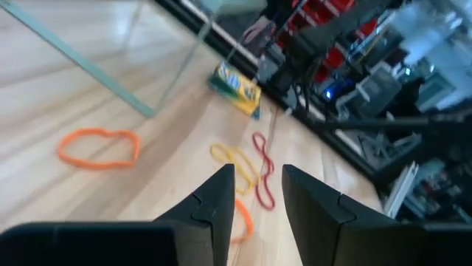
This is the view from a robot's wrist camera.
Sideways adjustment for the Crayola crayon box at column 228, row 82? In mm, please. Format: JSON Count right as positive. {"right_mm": -28}
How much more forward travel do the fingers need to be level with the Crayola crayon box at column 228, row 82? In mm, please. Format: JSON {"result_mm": 342}
